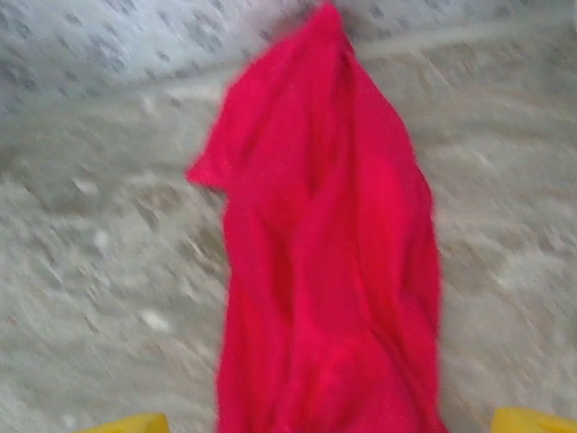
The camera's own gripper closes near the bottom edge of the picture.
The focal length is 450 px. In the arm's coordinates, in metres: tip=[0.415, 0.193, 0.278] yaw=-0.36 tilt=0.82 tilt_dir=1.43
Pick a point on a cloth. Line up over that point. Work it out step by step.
Cloth: pixel (325, 331)
Spot straight below the gripper: (405, 429)
Error right in the picture ≈ -0.050 m
Error up in the picture ≈ 0.065 m
Picture right, in the arm's axes = (cos(yaw), sin(yaw)) = (cos(-0.36), sin(-0.36)) = (0.936, -0.352)
Picture up, in the arm's axes = (-sin(yaw), cos(yaw)) = (0.352, 0.936)
Move = error right · picture right + error up · picture up = -0.050 · (0.936, -0.352) + 0.065 · (0.352, 0.936) = (-0.024, 0.078) m
Target = tip + move = (0.415, 0.193) + (-0.024, 0.078) = (0.391, 0.271) m
Distance to move = √((-0.024)² + 0.078²) = 0.082 m
Lined up before the move (within 0.02 m)? 0.082 ≥ 0.02, so no
